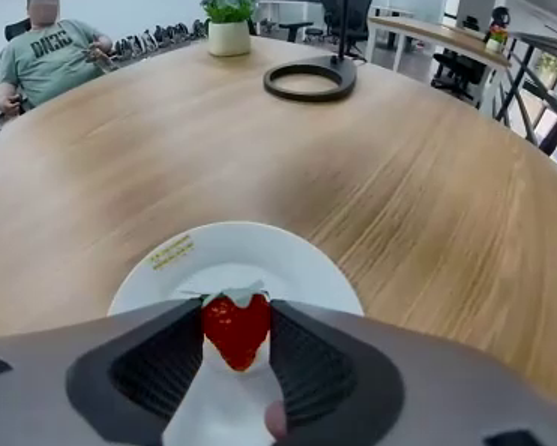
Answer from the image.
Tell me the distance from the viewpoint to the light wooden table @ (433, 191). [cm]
Approximately 20.6 centimeters
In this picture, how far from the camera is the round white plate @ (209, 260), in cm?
Approximately 14.3 centimeters
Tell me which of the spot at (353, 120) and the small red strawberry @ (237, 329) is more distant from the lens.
The spot at (353, 120)
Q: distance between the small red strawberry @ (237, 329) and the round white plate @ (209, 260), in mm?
Approximately 52 millimeters
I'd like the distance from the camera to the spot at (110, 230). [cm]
Approximately 15.8 centimeters
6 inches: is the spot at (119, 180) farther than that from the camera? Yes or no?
Yes
